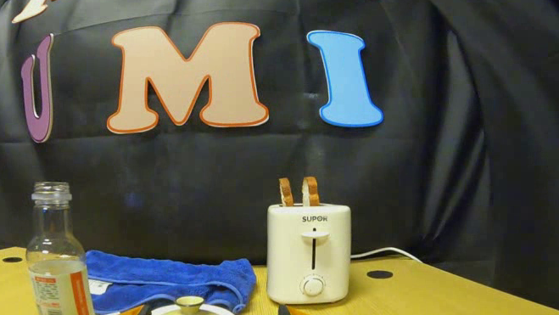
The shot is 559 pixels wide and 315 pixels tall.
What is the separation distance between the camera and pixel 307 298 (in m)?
0.351

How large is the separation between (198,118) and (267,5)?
429mm

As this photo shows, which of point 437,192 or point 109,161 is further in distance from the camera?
point 437,192

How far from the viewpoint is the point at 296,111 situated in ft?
2.028

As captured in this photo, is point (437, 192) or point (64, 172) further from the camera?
point (437, 192)

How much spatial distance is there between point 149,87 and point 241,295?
53.8 centimetres

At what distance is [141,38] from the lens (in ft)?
1.871

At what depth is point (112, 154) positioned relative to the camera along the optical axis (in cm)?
54.8

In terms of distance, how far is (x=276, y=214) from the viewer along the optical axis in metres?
0.388

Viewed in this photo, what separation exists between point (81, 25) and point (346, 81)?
2.574 feet

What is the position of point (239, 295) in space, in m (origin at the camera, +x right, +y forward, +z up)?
(-0.049, 0.333, -0.219)

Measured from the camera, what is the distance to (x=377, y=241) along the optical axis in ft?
2.011

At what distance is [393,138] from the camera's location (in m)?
0.630

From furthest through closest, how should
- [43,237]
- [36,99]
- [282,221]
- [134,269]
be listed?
[36,99] > [134,269] > [282,221] > [43,237]

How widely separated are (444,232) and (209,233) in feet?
2.089

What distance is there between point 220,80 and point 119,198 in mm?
399

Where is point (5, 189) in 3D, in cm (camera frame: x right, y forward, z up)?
(-81.5, 49.4, -7.4)

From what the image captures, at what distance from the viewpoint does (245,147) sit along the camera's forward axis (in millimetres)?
594

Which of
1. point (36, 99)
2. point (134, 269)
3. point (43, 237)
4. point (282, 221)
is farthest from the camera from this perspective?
point (36, 99)

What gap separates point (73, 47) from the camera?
0.553 metres

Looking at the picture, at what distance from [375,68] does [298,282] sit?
0.606m

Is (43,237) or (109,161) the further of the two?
(109,161)

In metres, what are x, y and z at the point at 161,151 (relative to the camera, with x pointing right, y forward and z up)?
(-0.262, 0.565, 0.020)
